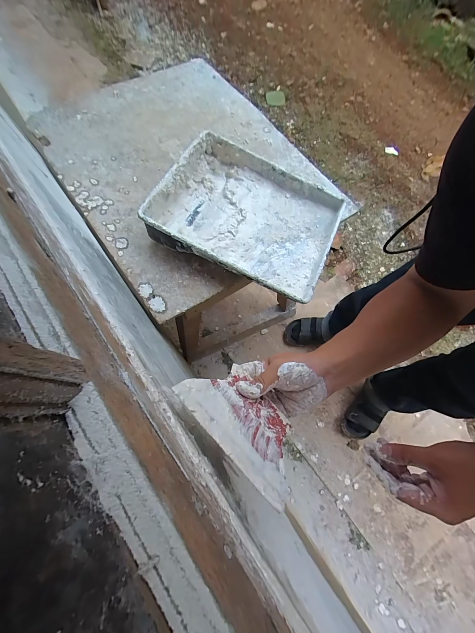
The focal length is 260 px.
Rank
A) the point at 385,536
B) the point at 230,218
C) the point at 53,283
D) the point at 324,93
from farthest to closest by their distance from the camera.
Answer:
the point at 324,93 → the point at 385,536 → the point at 230,218 → the point at 53,283

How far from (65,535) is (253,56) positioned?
9.261 feet

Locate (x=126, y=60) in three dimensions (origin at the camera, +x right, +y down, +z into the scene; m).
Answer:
(-0.831, -1.921, 1.932)

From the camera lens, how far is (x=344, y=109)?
173.2 cm

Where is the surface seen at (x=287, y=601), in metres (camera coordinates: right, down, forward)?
(0.034, 0.198, 0.179)

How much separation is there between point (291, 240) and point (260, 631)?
0.545 m

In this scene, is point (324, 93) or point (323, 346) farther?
point (324, 93)

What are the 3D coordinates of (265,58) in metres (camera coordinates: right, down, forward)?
(0.219, -2.000, 1.999)

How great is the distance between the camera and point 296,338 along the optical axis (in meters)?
1.023

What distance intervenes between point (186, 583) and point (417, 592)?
1174 millimetres

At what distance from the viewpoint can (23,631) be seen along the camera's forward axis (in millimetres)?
51

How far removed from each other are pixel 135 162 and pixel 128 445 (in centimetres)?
70.8

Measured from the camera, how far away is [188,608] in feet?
0.297

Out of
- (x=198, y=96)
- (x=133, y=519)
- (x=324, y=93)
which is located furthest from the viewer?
(x=324, y=93)

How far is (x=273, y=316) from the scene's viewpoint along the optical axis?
3.348 feet

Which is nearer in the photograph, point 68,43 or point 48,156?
point 48,156

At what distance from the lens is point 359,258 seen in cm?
134.8

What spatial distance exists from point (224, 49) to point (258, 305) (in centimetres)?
224.0

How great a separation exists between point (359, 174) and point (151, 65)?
180.6 centimetres

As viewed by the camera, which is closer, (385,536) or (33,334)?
(33,334)

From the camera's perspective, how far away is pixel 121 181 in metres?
0.606

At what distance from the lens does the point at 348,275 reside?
1.328 metres

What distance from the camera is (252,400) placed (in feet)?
0.896
